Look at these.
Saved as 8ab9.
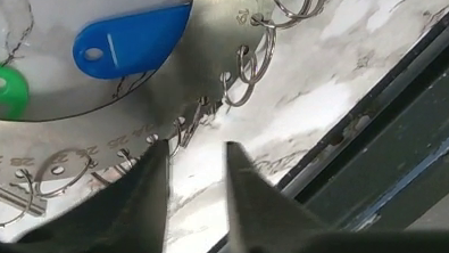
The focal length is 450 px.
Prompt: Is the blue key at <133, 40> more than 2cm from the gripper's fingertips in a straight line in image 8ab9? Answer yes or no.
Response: Yes

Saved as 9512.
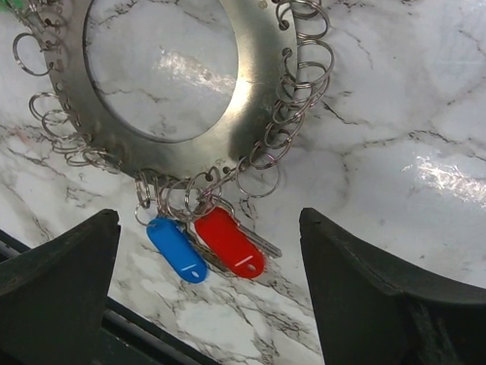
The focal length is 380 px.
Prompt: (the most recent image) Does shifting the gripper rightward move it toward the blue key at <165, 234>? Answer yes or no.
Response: No

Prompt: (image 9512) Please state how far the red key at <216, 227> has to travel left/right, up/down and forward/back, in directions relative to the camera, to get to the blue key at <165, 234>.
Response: Left by 3.1cm, down by 0.7cm, forward by 1.7cm

